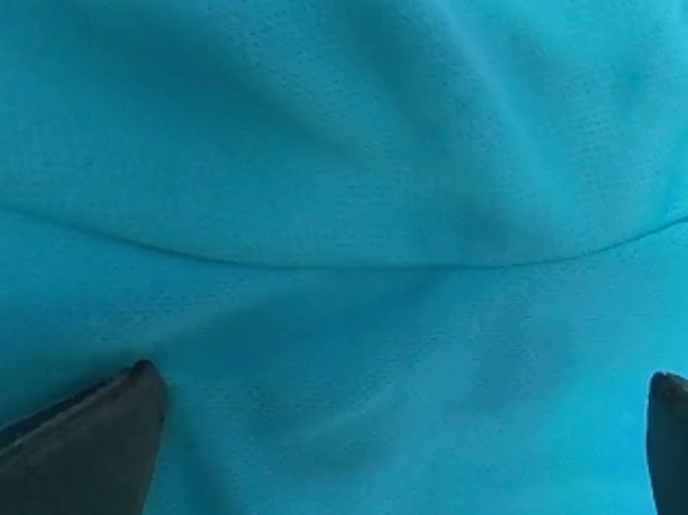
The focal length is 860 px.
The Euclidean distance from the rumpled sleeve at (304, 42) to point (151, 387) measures 6.4 cm.
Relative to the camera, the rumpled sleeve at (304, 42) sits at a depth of 14.2 cm.
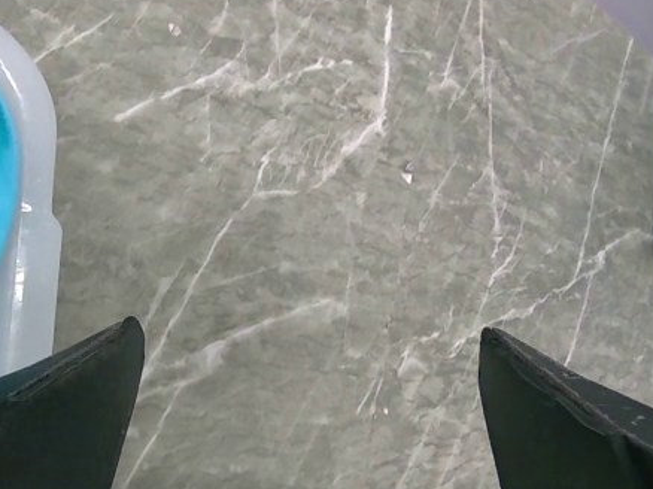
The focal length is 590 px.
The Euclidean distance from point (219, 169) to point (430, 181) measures 16.1 cm.
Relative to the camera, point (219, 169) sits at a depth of 32.8 cm.
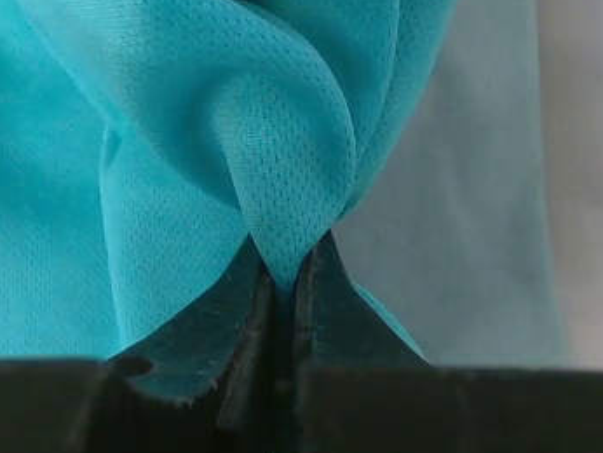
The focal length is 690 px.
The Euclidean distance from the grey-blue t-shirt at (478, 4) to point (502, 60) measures 2.4 cm.
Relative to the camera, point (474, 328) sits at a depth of 26.9 cm.
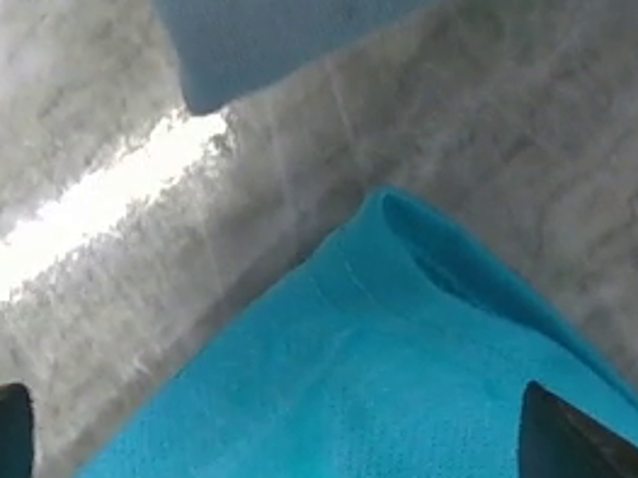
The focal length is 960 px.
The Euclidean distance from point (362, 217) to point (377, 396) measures 3.5 cm.
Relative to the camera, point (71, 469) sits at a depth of 19.3 cm.
